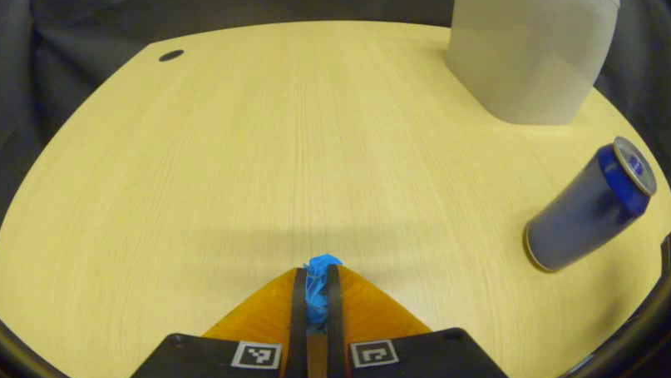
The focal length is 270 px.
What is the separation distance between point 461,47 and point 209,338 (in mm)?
428

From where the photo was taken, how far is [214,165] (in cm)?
22.9

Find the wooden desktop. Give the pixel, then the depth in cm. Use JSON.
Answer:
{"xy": [247, 166], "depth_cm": 22.9}

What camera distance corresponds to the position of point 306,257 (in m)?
0.179

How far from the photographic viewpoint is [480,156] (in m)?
0.243

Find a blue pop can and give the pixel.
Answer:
(586, 206)

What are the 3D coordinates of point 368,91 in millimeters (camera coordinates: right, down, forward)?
(44, -137, 310)

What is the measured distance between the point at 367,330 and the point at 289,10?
68.0cm

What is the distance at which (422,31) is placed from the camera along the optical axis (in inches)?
19.30

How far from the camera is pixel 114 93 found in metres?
0.330

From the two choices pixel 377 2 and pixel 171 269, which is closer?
pixel 171 269

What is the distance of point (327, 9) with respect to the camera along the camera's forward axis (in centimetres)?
49.7

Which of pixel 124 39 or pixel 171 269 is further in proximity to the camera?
pixel 124 39

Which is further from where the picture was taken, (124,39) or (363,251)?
(124,39)

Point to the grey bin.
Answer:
(525, 33)

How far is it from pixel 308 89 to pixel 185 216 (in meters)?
0.224

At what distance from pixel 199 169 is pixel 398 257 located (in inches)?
7.56

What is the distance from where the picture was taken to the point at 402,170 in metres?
0.230

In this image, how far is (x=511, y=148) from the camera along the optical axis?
9.90 inches

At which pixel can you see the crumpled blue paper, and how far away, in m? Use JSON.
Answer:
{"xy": [320, 265], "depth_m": 0.146}

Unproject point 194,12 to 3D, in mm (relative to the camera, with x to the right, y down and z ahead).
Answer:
(-334, -474, 437)
